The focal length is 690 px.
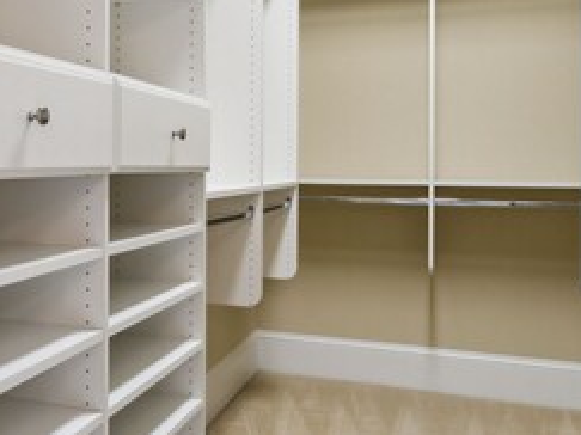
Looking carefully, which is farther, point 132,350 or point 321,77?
point 321,77

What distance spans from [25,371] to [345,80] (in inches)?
104

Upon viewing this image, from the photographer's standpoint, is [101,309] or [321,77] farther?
[321,77]

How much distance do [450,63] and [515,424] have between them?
1571 mm

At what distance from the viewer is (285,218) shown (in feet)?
9.99

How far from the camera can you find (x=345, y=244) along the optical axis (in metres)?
3.56

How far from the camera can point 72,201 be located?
128 centimetres

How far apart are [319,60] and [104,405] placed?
8.18 ft

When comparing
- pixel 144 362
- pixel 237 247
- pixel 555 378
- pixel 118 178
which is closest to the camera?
pixel 144 362

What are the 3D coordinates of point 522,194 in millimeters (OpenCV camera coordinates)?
(988, -113, 3360)

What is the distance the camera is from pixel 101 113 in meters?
1.23

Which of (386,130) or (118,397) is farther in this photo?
(386,130)

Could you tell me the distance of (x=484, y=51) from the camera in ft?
10.9

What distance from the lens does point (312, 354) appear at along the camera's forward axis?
3.57 meters

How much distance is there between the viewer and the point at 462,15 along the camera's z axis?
3.33 metres

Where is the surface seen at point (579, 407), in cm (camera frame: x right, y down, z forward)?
(120, 81, 337)

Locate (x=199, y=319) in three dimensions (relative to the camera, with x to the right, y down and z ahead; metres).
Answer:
(-0.25, 0.27, 1.87)

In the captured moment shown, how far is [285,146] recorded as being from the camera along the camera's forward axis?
300 cm

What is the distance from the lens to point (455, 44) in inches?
132

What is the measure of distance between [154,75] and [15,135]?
91 cm

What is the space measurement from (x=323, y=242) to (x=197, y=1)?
194 centimetres

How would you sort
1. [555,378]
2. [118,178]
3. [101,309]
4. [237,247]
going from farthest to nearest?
[555,378], [237,247], [118,178], [101,309]

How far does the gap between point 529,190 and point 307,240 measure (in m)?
1.02
